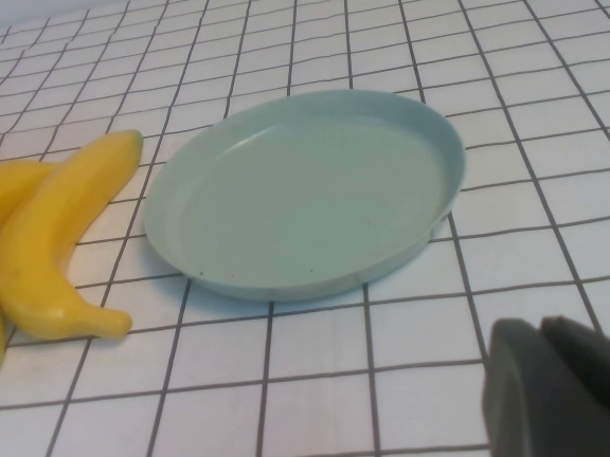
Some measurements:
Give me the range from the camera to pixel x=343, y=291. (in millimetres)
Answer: 336 mm
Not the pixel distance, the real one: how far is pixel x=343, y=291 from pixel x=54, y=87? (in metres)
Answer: 0.432 m
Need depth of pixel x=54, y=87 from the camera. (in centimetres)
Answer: 63.2 cm
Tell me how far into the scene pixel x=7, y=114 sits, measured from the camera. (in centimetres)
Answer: 60.3 cm
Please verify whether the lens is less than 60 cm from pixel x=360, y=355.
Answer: yes
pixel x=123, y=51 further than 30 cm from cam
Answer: yes
